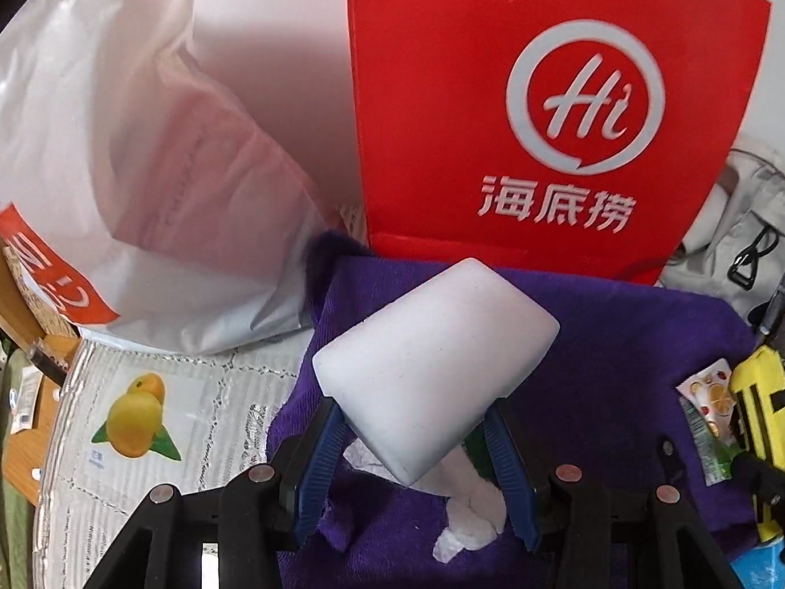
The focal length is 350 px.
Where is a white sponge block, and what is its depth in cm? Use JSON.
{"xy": [414, 377], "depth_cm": 11.2}
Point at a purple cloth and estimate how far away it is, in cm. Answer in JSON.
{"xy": [601, 400], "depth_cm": 20.4}
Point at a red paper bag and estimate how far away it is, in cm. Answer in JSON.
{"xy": [554, 84], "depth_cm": 12.4}
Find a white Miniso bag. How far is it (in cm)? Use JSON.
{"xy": [158, 218], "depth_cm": 10.9}
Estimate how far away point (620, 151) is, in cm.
14.7
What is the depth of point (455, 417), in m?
0.106
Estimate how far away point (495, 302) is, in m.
0.131
